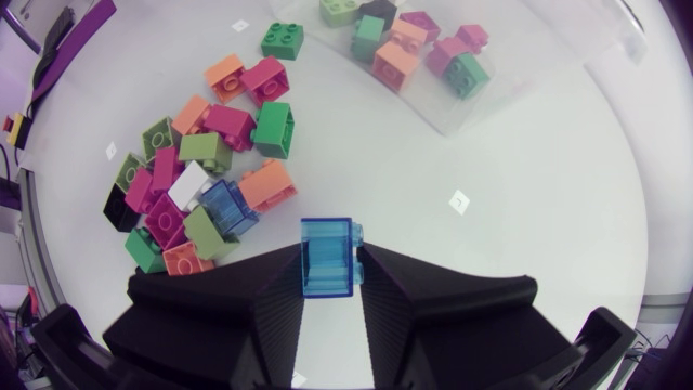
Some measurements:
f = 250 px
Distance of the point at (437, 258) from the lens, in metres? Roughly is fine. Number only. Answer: 0.17
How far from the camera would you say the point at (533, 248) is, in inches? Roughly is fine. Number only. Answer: 7
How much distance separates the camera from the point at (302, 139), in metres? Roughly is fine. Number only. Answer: 0.19
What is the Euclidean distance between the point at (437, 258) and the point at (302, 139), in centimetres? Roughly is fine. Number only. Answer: 14
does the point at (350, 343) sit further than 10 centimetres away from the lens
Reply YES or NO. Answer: YES
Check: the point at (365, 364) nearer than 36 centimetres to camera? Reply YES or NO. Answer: YES
